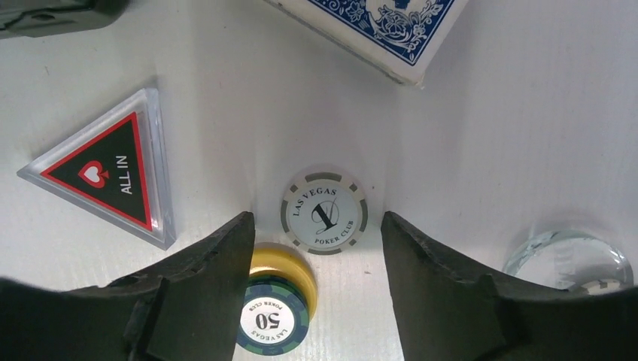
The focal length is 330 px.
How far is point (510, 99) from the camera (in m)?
0.138
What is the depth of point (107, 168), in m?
0.139
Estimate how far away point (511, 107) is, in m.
0.139
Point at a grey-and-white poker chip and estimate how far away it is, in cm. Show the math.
Position in the image: (324, 206)
Edge pixels: (281, 213), (367, 213)
Apparent size = 367 − 281 = 86 px
Real size ≈ 4.1 cm
Depth = focal length × real size ÷ apparent size = 330 × 4.1 ÷ 86 = 15.7 cm
